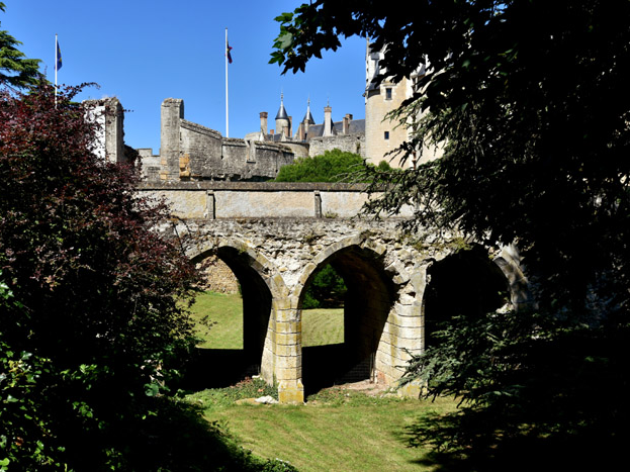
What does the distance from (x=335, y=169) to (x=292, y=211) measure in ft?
76.9

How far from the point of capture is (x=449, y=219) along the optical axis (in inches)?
258

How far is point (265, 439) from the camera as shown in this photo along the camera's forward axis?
26.5 ft

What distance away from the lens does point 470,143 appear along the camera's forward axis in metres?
6.16

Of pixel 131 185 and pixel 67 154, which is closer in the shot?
pixel 67 154

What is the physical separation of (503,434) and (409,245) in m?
4.49

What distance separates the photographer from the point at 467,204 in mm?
5097

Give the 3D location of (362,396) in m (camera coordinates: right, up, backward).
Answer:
(1.04, -3.51, -11.33)

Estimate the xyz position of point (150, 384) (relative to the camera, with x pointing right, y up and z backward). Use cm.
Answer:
(-166, -150, -529)

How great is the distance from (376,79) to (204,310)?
18.4 metres

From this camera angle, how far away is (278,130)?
74.5 m

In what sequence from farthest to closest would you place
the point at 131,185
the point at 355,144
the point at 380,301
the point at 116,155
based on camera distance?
the point at 355,144 → the point at 116,155 → the point at 380,301 → the point at 131,185

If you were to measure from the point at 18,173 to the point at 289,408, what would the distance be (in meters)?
6.90

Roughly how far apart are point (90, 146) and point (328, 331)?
1371 cm

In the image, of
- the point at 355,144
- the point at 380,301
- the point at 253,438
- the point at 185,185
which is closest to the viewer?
the point at 253,438

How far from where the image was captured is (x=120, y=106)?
1968 centimetres

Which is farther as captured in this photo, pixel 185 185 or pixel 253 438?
pixel 185 185

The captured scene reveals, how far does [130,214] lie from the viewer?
6573mm

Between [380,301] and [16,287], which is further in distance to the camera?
[380,301]

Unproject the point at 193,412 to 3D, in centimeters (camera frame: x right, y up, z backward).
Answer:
(-202, -295, -873)

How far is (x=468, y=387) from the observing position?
17.7 feet

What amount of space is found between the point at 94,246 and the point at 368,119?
38460 millimetres

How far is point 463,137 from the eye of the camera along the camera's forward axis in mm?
6811
